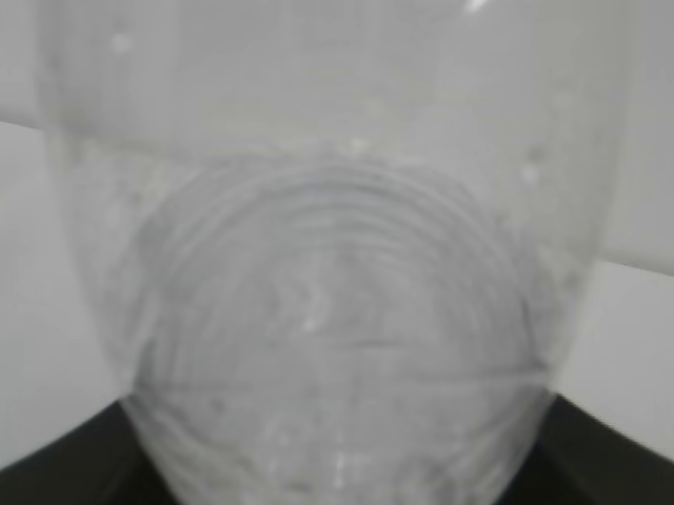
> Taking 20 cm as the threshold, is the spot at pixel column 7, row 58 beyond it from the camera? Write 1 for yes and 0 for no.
1
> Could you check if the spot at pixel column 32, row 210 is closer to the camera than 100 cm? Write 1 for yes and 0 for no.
1
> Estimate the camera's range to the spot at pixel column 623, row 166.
About 37.9 cm.
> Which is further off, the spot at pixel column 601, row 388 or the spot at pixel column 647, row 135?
The spot at pixel column 647, row 135.
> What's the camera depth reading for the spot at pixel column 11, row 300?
About 33.5 cm.
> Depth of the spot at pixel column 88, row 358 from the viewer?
About 30.4 cm.
